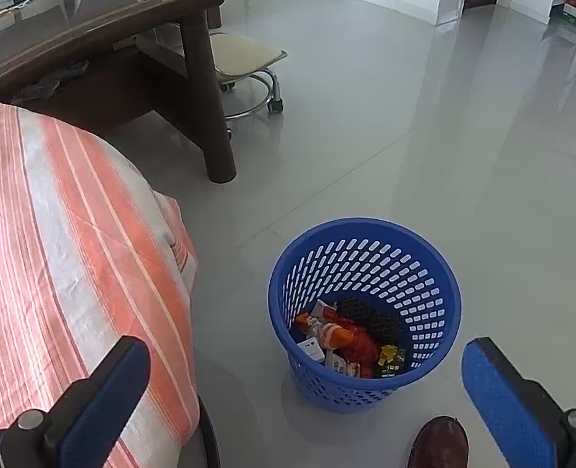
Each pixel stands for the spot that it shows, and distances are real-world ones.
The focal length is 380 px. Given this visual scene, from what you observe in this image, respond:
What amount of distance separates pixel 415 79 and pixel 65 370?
1507mm

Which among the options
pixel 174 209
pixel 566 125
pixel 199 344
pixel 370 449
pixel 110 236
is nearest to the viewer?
pixel 110 236

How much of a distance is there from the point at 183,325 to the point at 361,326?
0.450m

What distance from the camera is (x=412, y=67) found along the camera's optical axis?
1.435 m

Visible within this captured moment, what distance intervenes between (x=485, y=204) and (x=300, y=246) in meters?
0.667

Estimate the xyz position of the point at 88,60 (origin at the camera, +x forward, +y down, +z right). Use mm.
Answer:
(858, -471, -553)

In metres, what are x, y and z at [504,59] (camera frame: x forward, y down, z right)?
(1.599, -0.914, 1.126)

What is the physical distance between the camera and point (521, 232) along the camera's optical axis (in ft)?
2.835

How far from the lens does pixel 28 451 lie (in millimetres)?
51

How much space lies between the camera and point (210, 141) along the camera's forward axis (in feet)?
2.843

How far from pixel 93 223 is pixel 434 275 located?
1.456ft

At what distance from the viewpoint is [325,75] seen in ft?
4.428

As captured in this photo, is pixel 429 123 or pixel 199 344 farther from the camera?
pixel 429 123

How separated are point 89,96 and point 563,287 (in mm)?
1286

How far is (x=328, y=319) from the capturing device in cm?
61.6

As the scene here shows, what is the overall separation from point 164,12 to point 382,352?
2.330ft

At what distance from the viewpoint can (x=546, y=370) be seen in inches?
24.73

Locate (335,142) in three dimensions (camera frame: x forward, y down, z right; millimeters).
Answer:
(1073, -264, 137)

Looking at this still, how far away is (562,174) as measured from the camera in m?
1.022

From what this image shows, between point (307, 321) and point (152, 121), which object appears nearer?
point (307, 321)

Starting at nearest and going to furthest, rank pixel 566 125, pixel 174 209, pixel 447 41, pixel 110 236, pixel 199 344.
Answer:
pixel 110 236
pixel 174 209
pixel 199 344
pixel 566 125
pixel 447 41

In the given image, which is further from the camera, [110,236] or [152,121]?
[152,121]

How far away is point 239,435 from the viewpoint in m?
0.580
